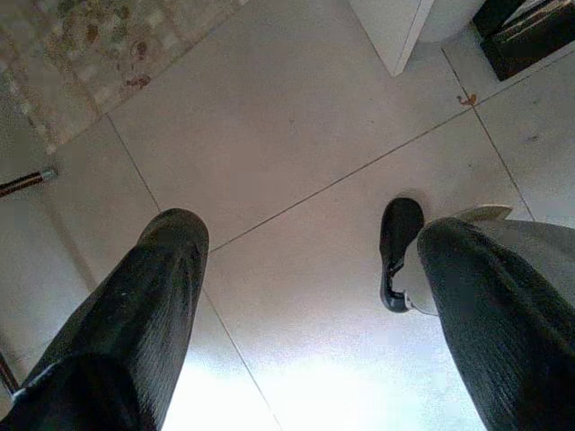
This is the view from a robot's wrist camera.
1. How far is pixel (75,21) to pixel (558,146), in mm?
My estimate is 899mm.
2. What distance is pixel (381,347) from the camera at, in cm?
Looks like 66.3cm.
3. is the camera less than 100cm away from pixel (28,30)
yes
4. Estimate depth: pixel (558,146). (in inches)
Estimated at 22.5in.
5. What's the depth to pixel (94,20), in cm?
The depth is 69.9cm.
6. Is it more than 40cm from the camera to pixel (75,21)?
yes
